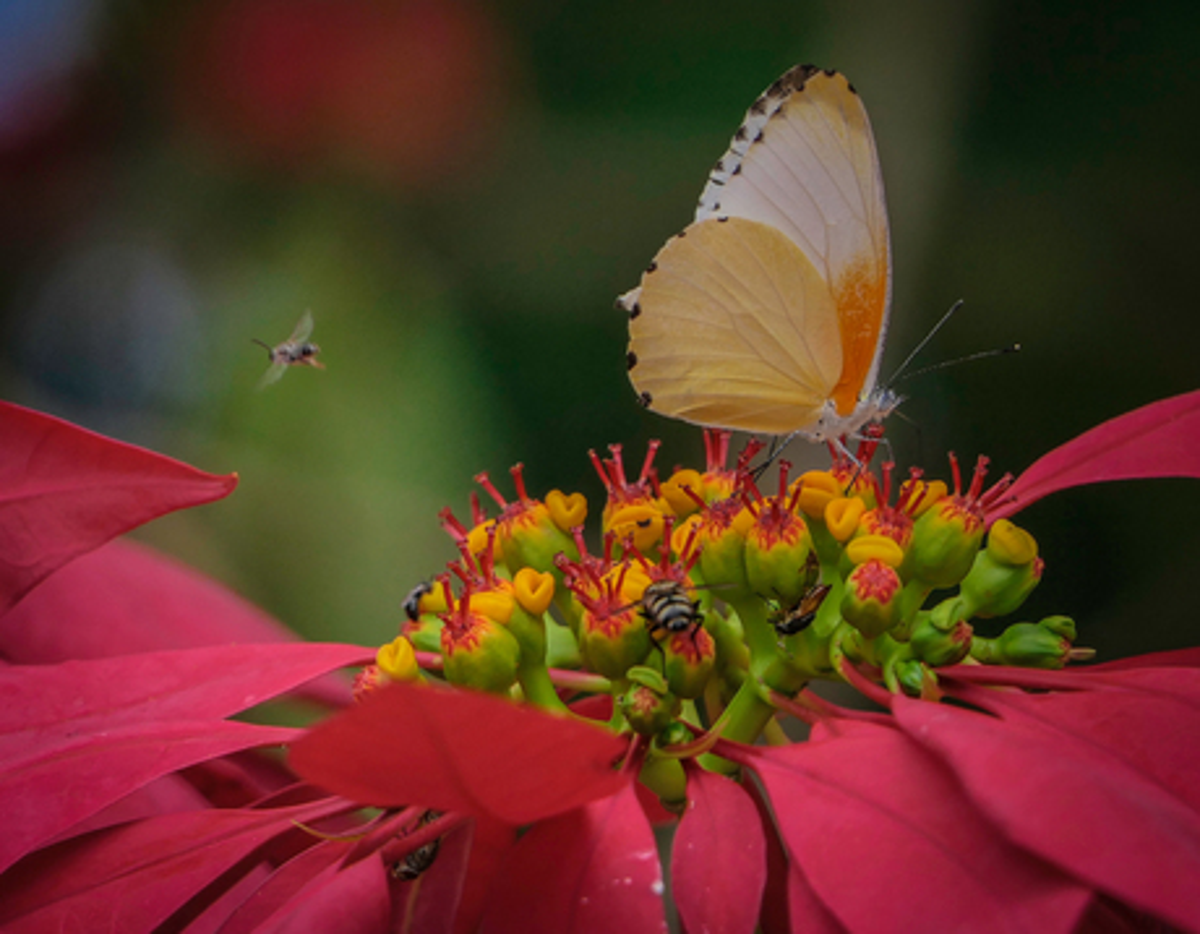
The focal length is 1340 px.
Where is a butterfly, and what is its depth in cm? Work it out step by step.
Position in the image: (776, 277)
Opposite edges: (731, 426), (833, 71)
Size in pixels = √((833 - 731)² + (426 - 71)²) = 369 px
Physical size ≈ 3.3 cm
Depth = focal length · physical size / size in pixels = 1340 · 3.3 / 369 = 12.0 cm
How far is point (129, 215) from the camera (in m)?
0.173
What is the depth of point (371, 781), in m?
0.067
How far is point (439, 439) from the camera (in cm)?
17.2
